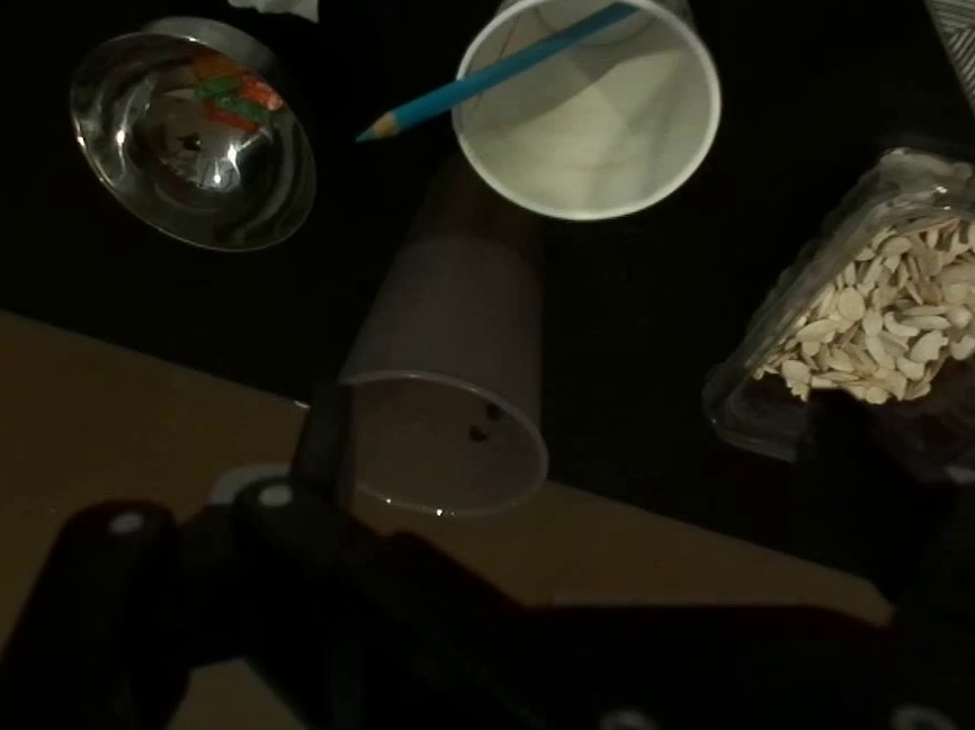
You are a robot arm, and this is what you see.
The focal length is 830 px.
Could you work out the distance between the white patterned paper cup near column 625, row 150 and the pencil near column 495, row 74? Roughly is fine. Approximately 0.07 metres
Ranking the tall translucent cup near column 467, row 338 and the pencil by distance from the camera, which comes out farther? The tall translucent cup
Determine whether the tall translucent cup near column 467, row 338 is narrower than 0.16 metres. Yes
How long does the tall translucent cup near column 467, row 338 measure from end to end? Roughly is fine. Approximately 0.16 metres
